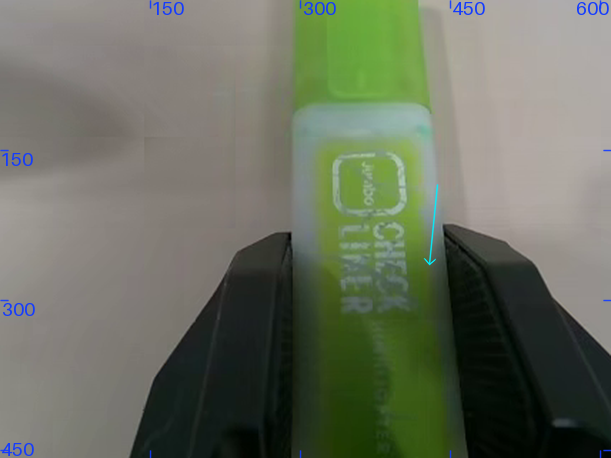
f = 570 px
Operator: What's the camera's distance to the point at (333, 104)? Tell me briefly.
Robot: Maybe 0.092 meters.
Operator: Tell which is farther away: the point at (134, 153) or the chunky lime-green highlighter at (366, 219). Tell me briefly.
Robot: The point at (134, 153), it's more distant.
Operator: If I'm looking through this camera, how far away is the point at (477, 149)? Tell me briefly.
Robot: Somewhere near 0.118 meters.
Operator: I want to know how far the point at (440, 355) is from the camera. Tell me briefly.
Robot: Looks like 0.080 meters.
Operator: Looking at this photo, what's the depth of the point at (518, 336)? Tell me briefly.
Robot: About 0.064 meters.
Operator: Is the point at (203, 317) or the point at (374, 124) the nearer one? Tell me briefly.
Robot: It looks like the point at (203, 317) is nearer.
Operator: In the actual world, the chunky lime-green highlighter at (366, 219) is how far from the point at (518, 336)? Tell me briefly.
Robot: Close to 0.030 meters.
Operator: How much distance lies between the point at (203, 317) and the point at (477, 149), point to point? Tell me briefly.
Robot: About 0.075 meters, straight-line.
